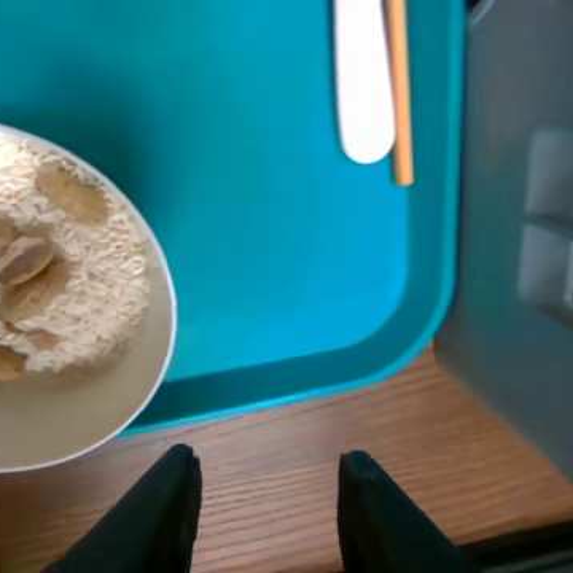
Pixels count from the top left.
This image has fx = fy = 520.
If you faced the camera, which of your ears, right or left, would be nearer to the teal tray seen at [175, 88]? right
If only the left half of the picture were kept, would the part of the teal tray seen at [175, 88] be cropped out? no
